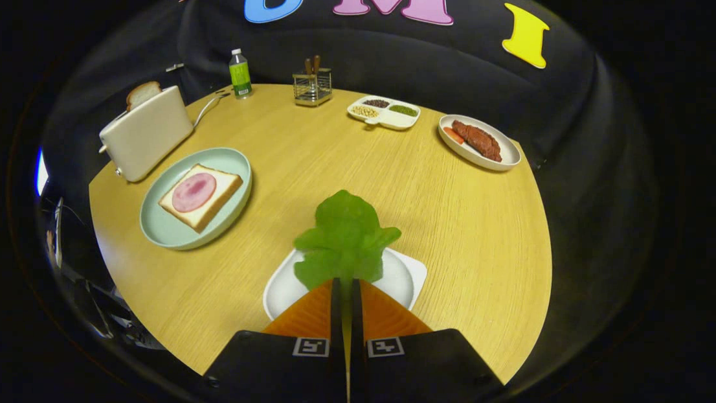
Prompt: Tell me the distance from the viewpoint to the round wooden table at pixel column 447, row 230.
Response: 9.8 inches.

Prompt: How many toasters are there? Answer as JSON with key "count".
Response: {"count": 1}

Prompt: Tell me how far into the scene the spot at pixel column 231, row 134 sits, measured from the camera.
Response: 15.3 inches.

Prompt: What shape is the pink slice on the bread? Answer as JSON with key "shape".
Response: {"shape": "round"}

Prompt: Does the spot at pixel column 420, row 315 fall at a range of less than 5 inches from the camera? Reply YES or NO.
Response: NO.

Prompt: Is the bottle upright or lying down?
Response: The bottle is upright.

